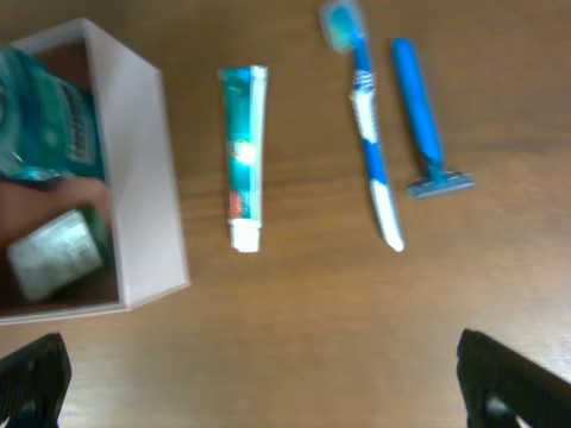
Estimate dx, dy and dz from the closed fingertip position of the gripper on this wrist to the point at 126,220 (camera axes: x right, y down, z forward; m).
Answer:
(-0.098, -0.030, 0.155)

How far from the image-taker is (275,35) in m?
0.317

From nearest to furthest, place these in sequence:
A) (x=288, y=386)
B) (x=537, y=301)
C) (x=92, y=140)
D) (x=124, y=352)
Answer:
1. (x=92, y=140)
2. (x=537, y=301)
3. (x=288, y=386)
4. (x=124, y=352)

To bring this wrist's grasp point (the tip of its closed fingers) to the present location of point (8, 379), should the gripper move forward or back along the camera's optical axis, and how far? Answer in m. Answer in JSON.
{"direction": "back", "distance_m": 0.025}

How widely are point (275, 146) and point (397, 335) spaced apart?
0.174 metres

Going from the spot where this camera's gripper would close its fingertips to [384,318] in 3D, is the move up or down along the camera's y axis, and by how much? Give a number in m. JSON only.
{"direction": "down", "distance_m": 0.044}

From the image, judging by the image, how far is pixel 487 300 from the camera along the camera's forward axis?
28.6 cm

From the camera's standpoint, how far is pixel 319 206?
1.015 feet

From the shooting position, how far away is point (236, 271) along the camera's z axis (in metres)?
0.322

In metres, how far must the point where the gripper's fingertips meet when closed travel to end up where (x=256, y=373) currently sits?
0.245

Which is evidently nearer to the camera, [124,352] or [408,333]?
[408,333]

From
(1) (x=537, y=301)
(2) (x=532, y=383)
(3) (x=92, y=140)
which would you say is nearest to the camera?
(2) (x=532, y=383)

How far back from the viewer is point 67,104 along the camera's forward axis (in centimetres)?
24.0

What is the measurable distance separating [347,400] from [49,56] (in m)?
0.347

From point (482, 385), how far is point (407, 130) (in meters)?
0.237

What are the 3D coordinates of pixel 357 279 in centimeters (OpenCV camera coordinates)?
(5.5, 5.1, 30.4)

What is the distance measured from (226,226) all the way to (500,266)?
0.207m

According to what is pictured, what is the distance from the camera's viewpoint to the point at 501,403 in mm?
82

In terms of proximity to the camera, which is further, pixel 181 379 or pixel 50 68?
pixel 181 379

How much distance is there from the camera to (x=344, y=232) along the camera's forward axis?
306 mm

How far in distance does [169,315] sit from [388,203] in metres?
0.207

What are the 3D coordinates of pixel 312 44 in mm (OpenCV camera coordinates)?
(21, -136, 311)

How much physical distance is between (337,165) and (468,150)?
9.3 cm

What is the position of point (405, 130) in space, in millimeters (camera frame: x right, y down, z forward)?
(89, -63, 297)

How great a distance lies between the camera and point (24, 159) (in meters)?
0.212

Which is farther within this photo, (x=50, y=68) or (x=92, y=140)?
(x=50, y=68)

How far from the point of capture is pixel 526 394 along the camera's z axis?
0.074 m
